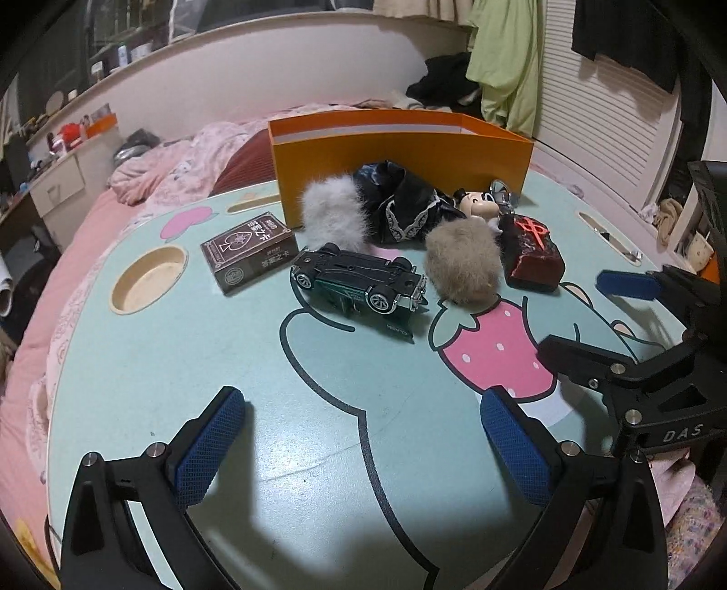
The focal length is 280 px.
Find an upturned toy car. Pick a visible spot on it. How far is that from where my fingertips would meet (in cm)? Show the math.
Where the fingertips would meet: at (363, 382), depth ≈ 13.1 cm
Upturned toy car: at (358, 283), depth ≈ 12.8 cm
Ahead = object depth − fingertip depth = 12.8 − 13.1 = -0.3 cm
Right of the fingertips ≈ -0.2 cm
Down from the fingertips ≈ -4.7 cm
Total distance = √(ahead² + right² + down²) = √((-0.3)² + (-0.2)² + (-4.7)²) = 4.7 cm
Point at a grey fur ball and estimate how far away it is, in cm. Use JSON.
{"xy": [463, 261], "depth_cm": 13.6}
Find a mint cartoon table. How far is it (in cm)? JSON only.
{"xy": [317, 454], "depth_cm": 9.9}
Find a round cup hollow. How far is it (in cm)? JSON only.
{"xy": [150, 279], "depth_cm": 17.9}
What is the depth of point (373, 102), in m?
1.103
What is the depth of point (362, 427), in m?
0.107
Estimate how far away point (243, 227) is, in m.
0.172
